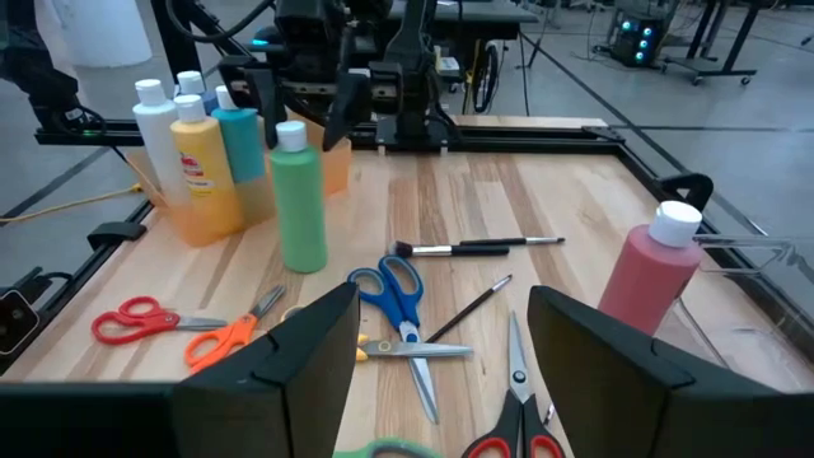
Suppose the white cap seen at (677, 222) gets bumped leftward in the photo. Does that move it toward the centre?
yes
If the image were rotated 180 degrees, which side of the teal bottle seen at (235, 118) would the white cap seen at (677, 222) be on, left or right?
left
Judging sizes from this photo as if everything were the same distance away, would you underestimate or overestimate the size of the teal bottle seen at (235, 118) relative to the pink bottle seen at (659, 258)?
underestimate
Approaching the pink bottle seen at (659, 258) to sweep it over to the teal bottle seen at (235, 118): come at it from the left or right, in camera terms?
right
Suppose another picture is butted against this photo's right edge. Is the pink bottle seen at (659, 258) nearer that shared border than the opposite edge?
yes
Turn the image a quarter turn anticlockwise: which of the pink bottle seen at (659, 258) or the teal bottle seen at (235, 118) is then nearer the right-hand edge?
the pink bottle
